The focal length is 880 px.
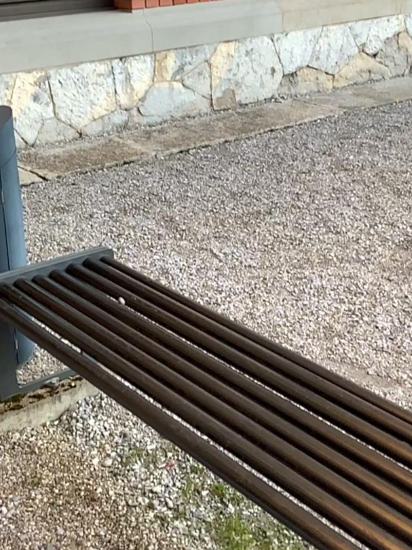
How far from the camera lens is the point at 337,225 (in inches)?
186

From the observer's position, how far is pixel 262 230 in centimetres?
469

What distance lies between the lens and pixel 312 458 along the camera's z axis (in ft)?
6.46

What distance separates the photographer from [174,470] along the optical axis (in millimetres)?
2756

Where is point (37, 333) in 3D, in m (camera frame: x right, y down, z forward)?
(-0.49, 0.17, 2.56)

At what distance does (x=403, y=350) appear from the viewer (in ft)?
11.4

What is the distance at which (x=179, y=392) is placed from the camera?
2232 millimetres

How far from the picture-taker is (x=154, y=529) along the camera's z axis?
250 centimetres

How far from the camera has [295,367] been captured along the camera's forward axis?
2347 millimetres

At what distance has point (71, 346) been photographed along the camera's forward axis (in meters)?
2.47
